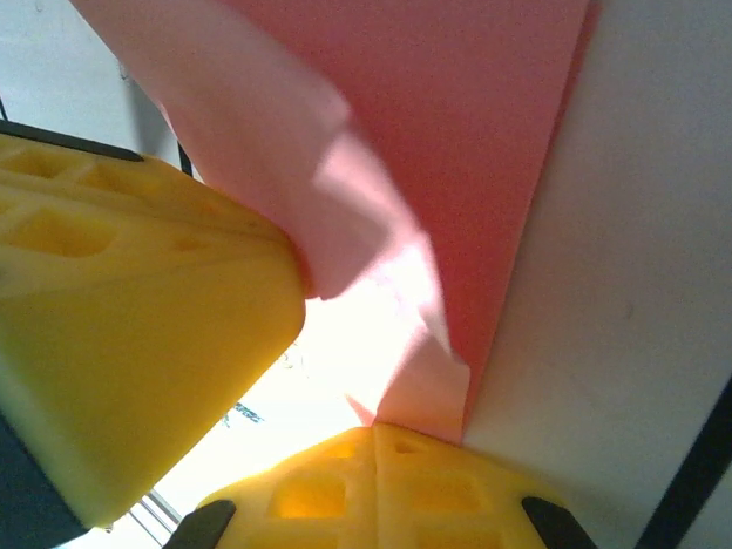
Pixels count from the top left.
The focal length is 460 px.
**Guess how far point (370, 248) is from the lens.**
Approximately 0.072 m.

**In terms of distance to the camera, which is greater: point (101, 336) or point (438, 359)?**
Point (438, 359).

**Looking at this photo, what's the depth of point (261, 493)?**
Approximately 0.066 m.

**If I'm looking through this camera, how far away is point (634, 470)?**
Approximately 0.062 m.

**Between point (634, 470) and point (438, 359), what's the distance?**
Approximately 0.031 m.

**Please report the distance between the lens and point (384, 445).**
Approximately 0.079 m.

**So how far away from us is point (449, 361) in this picture?**
Approximately 0.073 m.

**Point (101, 336) and point (384, 445): distance?**
Approximately 0.049 m.

